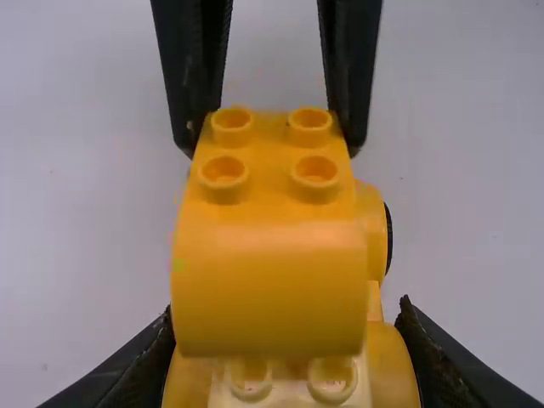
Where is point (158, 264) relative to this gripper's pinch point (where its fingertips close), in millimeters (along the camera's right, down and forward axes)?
(-46, -13, 31)

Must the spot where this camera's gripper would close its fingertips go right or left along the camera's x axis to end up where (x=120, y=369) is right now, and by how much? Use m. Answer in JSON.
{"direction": "left", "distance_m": 0.030}

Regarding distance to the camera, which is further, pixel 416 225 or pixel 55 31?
pixel 55 31

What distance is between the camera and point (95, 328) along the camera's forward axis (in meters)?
0.111

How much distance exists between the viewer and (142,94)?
0.192 m

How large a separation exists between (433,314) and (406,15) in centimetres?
22.8

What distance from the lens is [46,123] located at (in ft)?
0.584

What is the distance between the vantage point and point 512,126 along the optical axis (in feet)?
0.554

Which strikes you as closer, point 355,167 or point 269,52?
point 355,167

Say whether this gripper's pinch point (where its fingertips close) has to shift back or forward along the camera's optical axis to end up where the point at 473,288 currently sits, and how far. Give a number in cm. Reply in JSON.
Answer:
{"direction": "forward", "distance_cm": 2.2}

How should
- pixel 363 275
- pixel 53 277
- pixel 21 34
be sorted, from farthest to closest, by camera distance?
pixel 21 34, pixel 53 277, pixel 363 275

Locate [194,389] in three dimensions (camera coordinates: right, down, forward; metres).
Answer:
(-0.018, 0.038, 0.068)

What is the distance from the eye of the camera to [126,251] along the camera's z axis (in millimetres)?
129

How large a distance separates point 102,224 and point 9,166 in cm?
6.7

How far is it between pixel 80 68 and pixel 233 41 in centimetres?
10.1

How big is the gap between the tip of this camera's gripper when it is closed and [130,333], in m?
0.053

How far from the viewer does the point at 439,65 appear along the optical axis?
8.05 inches

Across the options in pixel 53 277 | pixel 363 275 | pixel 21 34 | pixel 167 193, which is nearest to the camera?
pixel 363 275

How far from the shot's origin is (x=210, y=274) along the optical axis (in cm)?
5.4

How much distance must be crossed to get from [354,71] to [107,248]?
11.2 cm

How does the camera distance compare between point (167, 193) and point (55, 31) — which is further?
point (55, 31)

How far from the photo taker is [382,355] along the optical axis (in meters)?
0.072

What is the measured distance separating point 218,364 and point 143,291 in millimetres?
63

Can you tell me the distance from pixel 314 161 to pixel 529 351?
9.9 centimetres

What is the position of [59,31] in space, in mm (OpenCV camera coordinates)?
(-162, -130, 243)

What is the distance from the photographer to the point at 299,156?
0.063 metres

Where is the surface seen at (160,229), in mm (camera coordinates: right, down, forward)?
(-49, 9, 135)
